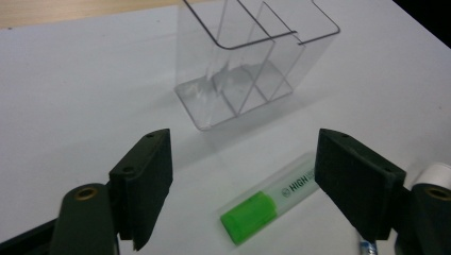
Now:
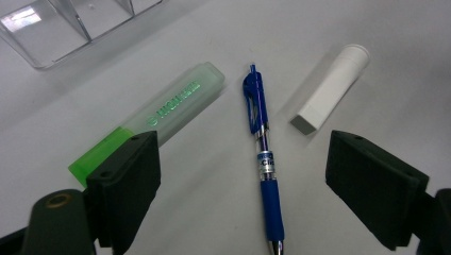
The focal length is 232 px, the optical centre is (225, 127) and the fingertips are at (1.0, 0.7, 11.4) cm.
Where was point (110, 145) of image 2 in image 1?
[256, 206]
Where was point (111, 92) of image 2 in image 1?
[248, 159]
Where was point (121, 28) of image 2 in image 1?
[258, 109]
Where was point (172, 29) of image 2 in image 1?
[294, 117]
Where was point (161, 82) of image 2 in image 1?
[285, 159]
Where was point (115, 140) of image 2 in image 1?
[260, 204]
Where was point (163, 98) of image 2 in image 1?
[294, 175]
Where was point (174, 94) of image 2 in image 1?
[303, 173]
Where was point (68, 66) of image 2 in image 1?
[219, 131]
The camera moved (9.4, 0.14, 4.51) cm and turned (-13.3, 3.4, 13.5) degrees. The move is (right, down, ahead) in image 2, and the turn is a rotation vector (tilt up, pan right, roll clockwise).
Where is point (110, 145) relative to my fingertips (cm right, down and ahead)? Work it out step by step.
Match in image 1: (256, 206)
Lens distortion: small
Without the rotation = (256, 206) rotated by (13.3, -3.4, -13.5) degrees = (252, 142)
Shift in x = 252 − 110 = 142 px
Pixels from centre = 252 − 225 = 27 px
Depth = (focal length × move right − pixels from centre × move ahead) ÷ shift = (232 × 9.4 − 27 × 4.51) ÷ 142 = (2180.8 − 121.77) ÷ 142 = 2059.03 ÷ 142 = 14.5 cm
Right of the camera = (x − centre x) × depth ÷ focal length = (110 − 225) × 14.5 ÷ 232 = -7.2 cm
Down from the camera = (y − centre y) × depth ÷ focal length = (145 − 127) × 14.5 ÷ 232 = 1.1 cm
From the fingertips = (right, down, depth) − fingertips = (-7.2, 1.1, 14.5) − (1.0, 0.7, 11.4) = (-8.2, 0.4, 3.1) cm
Is that point where the fingertips would close? no
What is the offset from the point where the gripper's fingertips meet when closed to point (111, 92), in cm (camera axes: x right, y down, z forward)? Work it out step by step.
Match in image 1: (248, 159)
Lens distortion: small
Without the rotation = (248, 159) rotated by (13.3, -3.4, -13.5) degrees = (235, 101)
Shift in x = 235 − 111 = 124 px
Pixels from centre = 235 − 225 = 10 px
Depth = (focal length × move right − pixels from centre × move ahead) ÷ shift = (232 × 9.4 − 10 × 4.51) ÷ 124 = (2180.8 − 45.1) ÷ 124 = 2135.7 ÷ 124 = 17.2 cm
Right of the camera = (x − centre x) × depth ÷ focal length = (111 − 225) × 17.2 ÷ 232 = -8.5 cm
Down from the camera = (y − centre y) × depth ÷ focal length = (92 − 127) × 17.2 ÷ 232 = -2.6 cm
From the fingertips = (right, down, depth) − fingertips = (-8.5, -2.6, 17.2) − (1.0, 0.7, 11.4) = (-9.5, -3.3, 5.8) cm
Is that point where the fingertips would close? no
